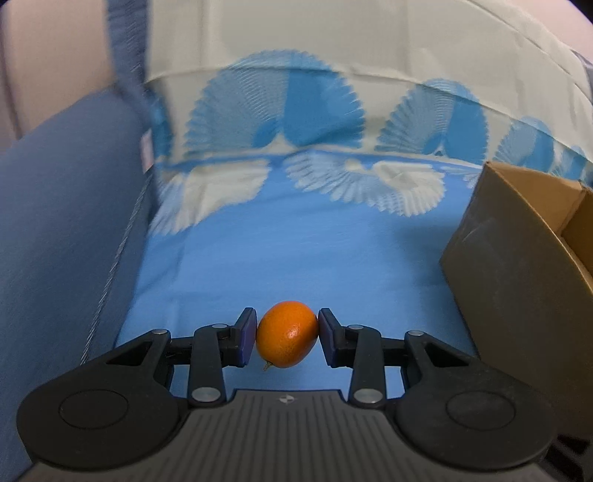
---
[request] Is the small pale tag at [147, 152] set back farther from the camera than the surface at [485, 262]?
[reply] yes
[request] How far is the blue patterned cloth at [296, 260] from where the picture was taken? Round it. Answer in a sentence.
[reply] In this image, the depth of the blue patterned cloth at [296, 260] is roughly 29 centimetres.
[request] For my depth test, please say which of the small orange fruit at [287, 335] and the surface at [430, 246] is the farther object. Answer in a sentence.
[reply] Comparing the surface at [430, 246] and the small orange fruit at [287, 335], the more distant object is the surface at [430, 246].
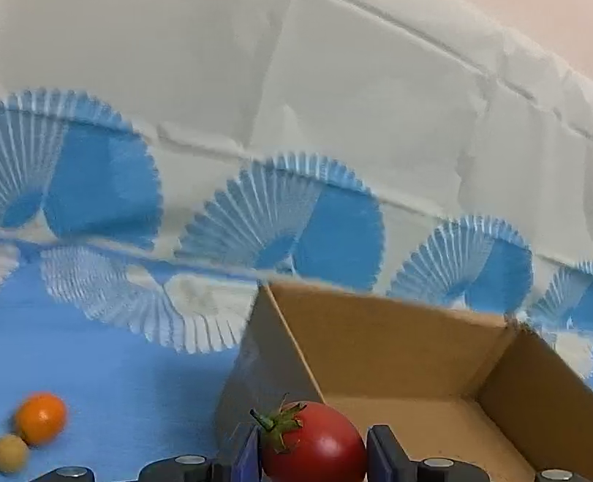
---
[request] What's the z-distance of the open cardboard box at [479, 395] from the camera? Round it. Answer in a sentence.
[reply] The open cardboard box at [479, 395] lies at roughly 54 centimetres from the camera.
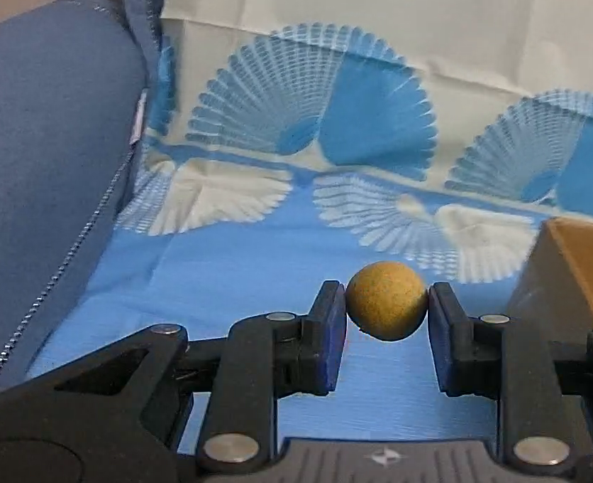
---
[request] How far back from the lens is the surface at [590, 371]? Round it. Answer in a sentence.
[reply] The distance between the lens and the surface at [590, 371] is 9 centimetres.
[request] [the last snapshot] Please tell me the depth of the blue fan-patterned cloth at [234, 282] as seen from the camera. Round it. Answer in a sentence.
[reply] Relative to the camera, the blue fan-patterned cloth at [234, 282] sits at a depth of 45 centimetres.
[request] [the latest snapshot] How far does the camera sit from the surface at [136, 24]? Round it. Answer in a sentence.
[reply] The z-distance from the camera to the surface at [136, 24] is 52 centimetres.
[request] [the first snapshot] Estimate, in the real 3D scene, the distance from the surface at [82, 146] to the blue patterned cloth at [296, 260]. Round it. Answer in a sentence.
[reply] The 3D distance between the surface at [82, 146] and the blue patterned cloth at [296, 260] comes to 26 centimetres.
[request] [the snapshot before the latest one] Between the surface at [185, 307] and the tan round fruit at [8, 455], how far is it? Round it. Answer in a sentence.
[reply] Going straight from the tan round fruit at [8, 455] to the surface at [185, 307] covers 28 centimetres.
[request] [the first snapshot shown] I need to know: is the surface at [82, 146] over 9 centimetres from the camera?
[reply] yes
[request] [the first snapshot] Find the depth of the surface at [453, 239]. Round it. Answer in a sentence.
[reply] Measured from the camera, the surface at [453, 239] is 26 centimetres away.
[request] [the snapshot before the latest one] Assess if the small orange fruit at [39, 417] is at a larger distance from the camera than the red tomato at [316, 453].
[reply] yes
